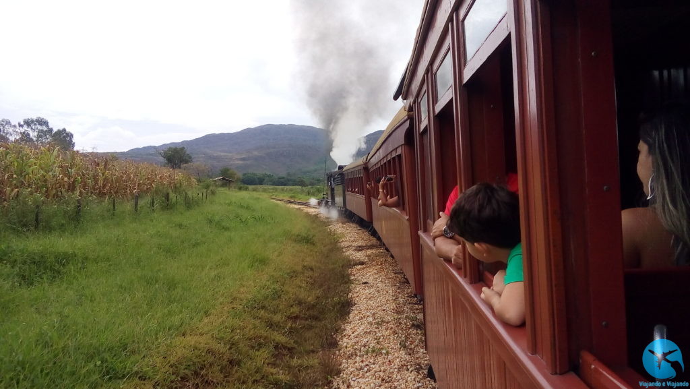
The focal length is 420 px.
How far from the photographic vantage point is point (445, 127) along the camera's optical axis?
2.39 m

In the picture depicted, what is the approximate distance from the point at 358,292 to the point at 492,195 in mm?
4991

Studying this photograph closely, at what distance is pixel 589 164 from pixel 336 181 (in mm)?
18478

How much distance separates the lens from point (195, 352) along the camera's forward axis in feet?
11.8

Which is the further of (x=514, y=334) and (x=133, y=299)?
(x=133, y=299)

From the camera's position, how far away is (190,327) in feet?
13.4

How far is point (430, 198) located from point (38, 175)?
733cm

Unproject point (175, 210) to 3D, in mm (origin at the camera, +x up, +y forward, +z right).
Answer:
(-385, 10469, -4215)

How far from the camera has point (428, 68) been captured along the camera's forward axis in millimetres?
2418

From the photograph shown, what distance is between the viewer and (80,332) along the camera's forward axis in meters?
3.50

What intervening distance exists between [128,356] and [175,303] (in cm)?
125

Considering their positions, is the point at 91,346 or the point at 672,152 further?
the point at 91,346

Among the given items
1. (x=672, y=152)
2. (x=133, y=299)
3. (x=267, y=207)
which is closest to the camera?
(x=672, y=152)

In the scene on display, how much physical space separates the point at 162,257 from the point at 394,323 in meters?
3.68

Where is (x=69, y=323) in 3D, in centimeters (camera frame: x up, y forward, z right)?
(-110, 361, -237)

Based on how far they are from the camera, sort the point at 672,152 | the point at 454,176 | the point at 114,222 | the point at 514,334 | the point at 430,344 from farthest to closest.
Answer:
the point at 114,222 → the point at 430,344 → the point at 454,176 → the point at 514,334 → the point at 672,152

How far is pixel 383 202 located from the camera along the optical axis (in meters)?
5.33

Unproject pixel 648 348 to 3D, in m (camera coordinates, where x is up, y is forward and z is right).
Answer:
(-0.35, 0.97, 0.70)

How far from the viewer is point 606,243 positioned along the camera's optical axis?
2.90 ft

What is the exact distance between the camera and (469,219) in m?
1.34

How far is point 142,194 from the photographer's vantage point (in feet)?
34.7

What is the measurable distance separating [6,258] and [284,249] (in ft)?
14.4

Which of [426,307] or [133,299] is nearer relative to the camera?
[426,307]
